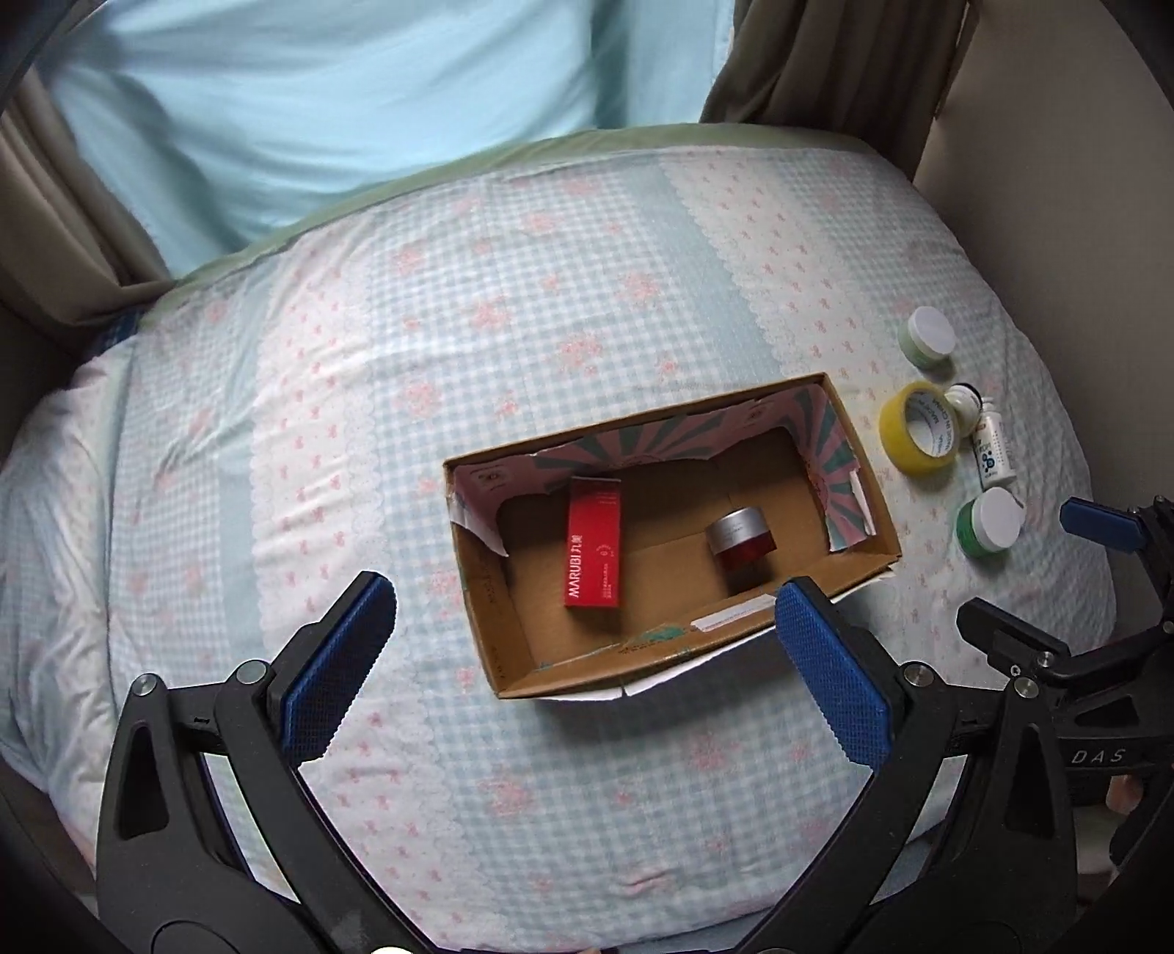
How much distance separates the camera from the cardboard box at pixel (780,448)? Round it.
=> 41 cm
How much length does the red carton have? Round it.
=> 10 cm
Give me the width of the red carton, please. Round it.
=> 4 cm
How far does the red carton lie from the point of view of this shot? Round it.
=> 35 cm
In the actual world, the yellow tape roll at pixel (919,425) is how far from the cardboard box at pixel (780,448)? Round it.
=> 20 cm
